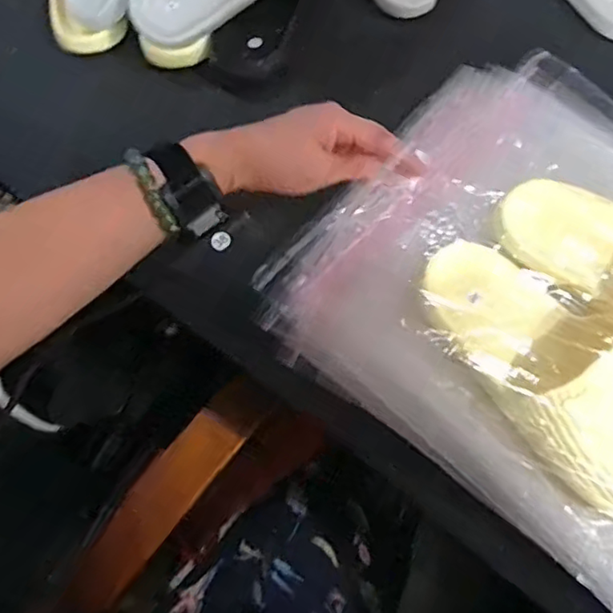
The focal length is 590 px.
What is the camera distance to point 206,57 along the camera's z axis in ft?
2.17

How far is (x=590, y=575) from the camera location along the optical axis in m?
0.40

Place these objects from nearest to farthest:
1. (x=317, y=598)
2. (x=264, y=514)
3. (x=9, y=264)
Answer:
(x=9, y=264) < (x=317, y=598) < (x=264, y=514)

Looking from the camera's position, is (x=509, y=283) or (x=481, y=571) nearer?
(x=509, y=283)

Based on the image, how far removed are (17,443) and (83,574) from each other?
20.5cm

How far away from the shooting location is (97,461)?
0.76 meters

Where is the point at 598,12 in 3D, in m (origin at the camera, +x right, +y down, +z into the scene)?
(0.342, -0.344, 0.604)

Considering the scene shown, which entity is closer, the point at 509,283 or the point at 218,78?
the point at 509,283

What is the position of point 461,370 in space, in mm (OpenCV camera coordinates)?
(118, 46, 441)

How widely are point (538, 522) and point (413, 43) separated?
50.7 centimetres

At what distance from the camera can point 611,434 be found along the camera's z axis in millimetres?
391

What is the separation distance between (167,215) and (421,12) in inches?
17.29

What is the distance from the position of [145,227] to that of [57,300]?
0.217ft

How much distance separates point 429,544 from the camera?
2.239 feet

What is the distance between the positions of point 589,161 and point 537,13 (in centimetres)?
26.2

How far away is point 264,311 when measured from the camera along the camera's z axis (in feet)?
1.69

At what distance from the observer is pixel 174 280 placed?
0.79 m

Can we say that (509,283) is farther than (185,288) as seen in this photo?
No

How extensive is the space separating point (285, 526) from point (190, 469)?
0.362 ft

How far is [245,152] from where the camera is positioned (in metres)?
0.41

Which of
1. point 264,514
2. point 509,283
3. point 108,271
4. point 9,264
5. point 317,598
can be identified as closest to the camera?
point 9,264

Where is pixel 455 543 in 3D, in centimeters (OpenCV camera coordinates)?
(16.8, 25.5, 67.5)

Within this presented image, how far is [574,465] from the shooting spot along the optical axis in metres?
0.40
